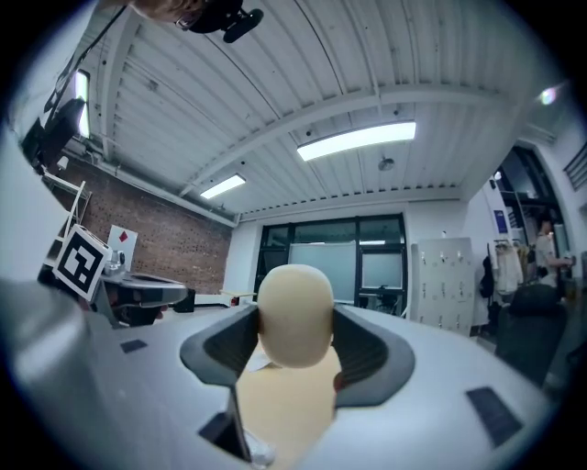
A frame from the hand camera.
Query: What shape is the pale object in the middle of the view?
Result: It is a rounded, upright oblong, a bit like an egg with flattened sides.
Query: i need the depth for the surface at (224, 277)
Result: Around 3.83 m
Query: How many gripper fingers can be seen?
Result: Two fingers
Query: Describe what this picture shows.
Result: A wide-angle view of a workshop-like room with a white ribbed ceiling and a brick wall, where two dark gripper fingers are on either side of a smooth cream-coloured object above a white surface.
